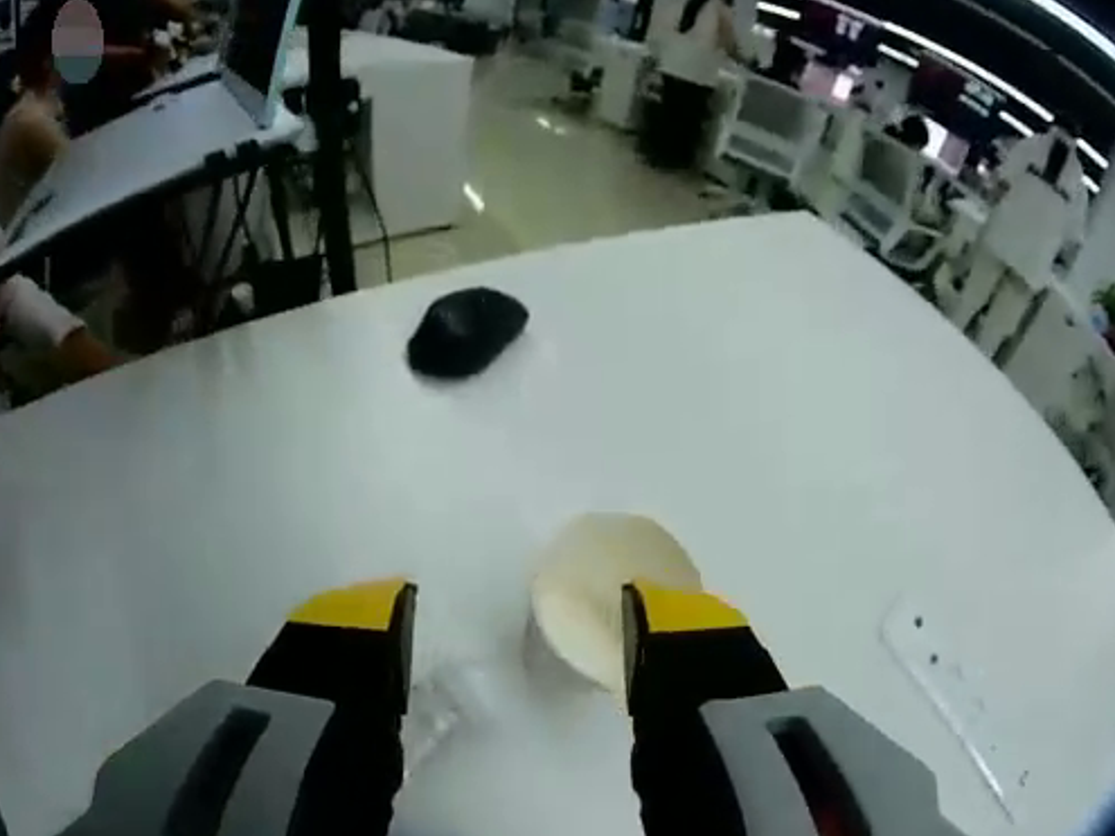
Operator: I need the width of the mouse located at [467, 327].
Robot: approximately 6.1 cm
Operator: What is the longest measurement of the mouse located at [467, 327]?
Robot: approximately 8.7 cm
